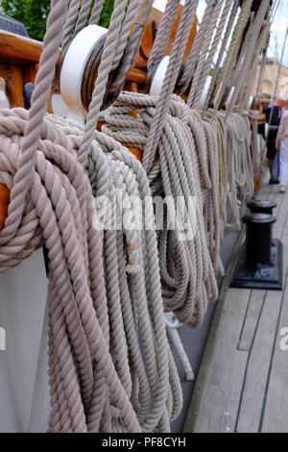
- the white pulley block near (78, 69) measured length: 0.22m.
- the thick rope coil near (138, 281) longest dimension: 0.63m.
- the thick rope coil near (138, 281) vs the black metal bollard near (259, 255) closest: The thick rope coil.
